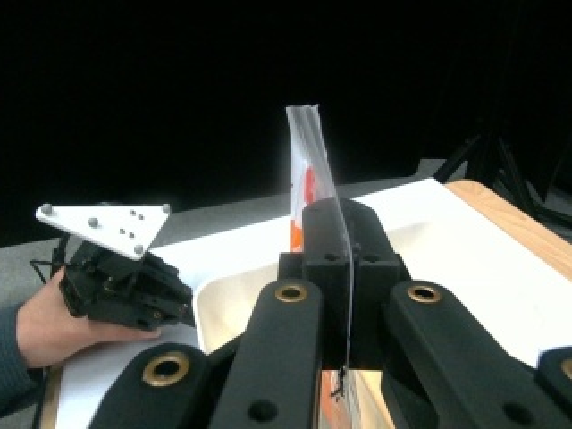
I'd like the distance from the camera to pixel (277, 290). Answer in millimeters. 73 millimeters
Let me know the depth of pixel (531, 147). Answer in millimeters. 1357 millimeters
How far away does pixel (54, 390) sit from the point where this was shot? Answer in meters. 0.339 meters
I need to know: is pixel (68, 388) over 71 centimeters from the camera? no
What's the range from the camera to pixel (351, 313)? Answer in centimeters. 8.2 centimeters
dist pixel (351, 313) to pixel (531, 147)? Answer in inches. 61.5 inches
